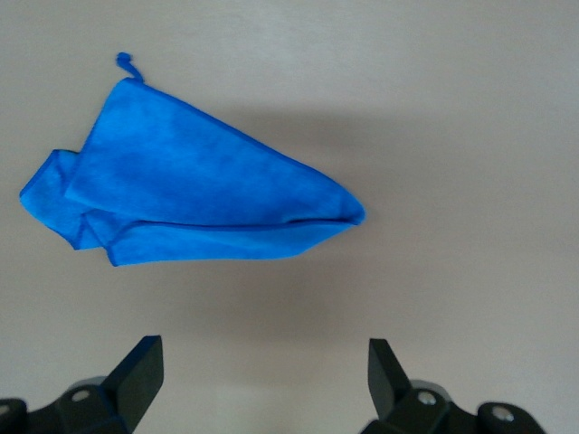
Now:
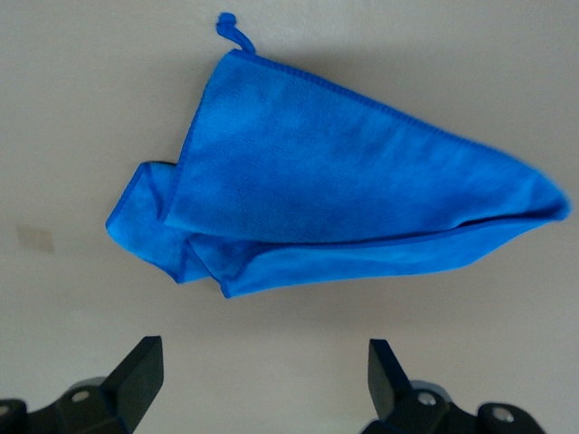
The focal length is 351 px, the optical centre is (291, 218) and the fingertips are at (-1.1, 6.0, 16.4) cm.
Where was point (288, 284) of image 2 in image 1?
[164, 259]
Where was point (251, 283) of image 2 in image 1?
[134, 255]
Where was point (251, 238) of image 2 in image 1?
[131, 215]
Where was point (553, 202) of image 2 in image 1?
[356, 212]
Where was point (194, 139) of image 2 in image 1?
[94, 136]
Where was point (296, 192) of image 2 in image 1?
[169, 184]
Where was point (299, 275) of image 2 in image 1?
[172, 252]
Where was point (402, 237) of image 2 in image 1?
[246, 226]
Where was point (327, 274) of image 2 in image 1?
[194, 253]
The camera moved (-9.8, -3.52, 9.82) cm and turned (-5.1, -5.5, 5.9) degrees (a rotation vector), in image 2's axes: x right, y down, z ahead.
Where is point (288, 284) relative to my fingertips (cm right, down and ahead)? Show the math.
Same point in image 1: (164, 259)
Lens distortion: small
Without the rotation = (164, 259) rotated by (5.1, 5.5, -5.9) degrees = (205, 238)
Shift in x = 205 - 288 = -83 px
Pixels from centre = 205 - 291 = -86 px
Depth = (focal length * move right - pixels from centre * move ahead) / shift = (351 * (-9.8) - (-86) * 9.82) / (-83) = (-3439.8 - (-844.52)) / (-83) = -2595.28 / (-83) = 31.3 cm
Right of the camera = (x - centre x) * depth / focal length = (288 - 291) * 31.3 / 351 = -0.3 cm
Down from the camera = (y - centre y) * depth / focal length = (284 - 218) * 31.3 / 351 = 5.9 cm
From the fingertips = (right, down, depth) - fingertips = (-0.3, 5.9, 31.3) - (-1.1, 6.0, 16.4) = (0.8, -0.1, 14.9) cm
Is that point where the fingertips would close? no
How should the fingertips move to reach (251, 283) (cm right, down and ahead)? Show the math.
Same point in image 1: (134, 255)
Lens distortion: small
Without the rotation = (134, 255) rotated by (5.1, 5.5, -5.9) degrees = (177, 236)
Shift in x = 177 - 251 = -74 px
Pixels from centre = 177 - 291 = -114 px
Depth = (focal length * move right - pixels from centre * move ahead) / shift = (351 * (-9.8) - (-114) * 9.82) / (-74) = (-3439.8 - (-1119.48)) / (-74) = -2320.32 / (-74) = 31.4 cm
Right of the camera = (x - centre x) * depth / focal length = (251 - 291) * 31.4 / 351 = -3.6 cm
Down from the camera = (y - centre y) * depth / focal length = (283 - 218) * 31.4 / 351 = 5.8 cm
From the fingertips = (right, down, depth) - fingertips = (-3.6, 5.8, 31.4) - (-1.1, 6.0, 16.4) = (-2.5, -0.2, 15.0) cm
Is that point where the fingertips would close? no
